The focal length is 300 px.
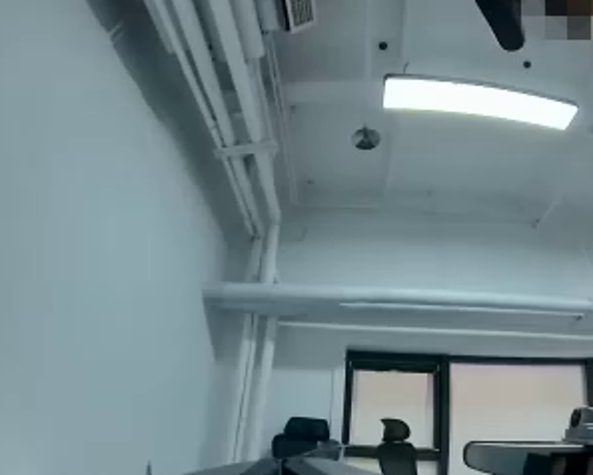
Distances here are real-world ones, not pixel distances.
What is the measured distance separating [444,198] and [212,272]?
238.2 cm

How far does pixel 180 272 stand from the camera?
1941mm

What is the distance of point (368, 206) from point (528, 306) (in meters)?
1.653

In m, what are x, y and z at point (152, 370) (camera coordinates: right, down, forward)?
(-0.842, 0.745, 1.511)

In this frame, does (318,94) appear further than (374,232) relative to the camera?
No

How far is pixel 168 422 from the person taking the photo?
1576 mm

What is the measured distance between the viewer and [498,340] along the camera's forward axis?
2486 millimetres

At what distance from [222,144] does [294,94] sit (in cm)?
67.5

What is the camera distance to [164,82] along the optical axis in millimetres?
1811

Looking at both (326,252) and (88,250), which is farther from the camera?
(326,252)

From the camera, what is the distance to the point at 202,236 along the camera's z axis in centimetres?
230.4

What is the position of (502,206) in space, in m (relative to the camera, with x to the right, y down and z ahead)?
(2.135, -0.404, 2.905)

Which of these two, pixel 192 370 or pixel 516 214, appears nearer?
pixel 192 370

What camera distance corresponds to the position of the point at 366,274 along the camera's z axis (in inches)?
101.34

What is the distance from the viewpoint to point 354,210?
2.963 meters

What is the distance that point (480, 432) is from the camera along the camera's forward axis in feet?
6.873

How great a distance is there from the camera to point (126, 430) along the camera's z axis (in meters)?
1.202

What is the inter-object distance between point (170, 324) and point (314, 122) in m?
1.928

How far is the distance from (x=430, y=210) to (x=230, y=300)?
209.9 cm

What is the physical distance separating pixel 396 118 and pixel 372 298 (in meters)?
1.454

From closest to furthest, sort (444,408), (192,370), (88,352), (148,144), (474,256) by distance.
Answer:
(88,352)
(148,144)
(192,370)
(444,408)
(474,256)

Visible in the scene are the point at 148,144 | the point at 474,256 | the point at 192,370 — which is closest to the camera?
the point at 148,144

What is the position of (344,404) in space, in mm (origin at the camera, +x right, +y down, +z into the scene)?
(411, 1338, 2178)
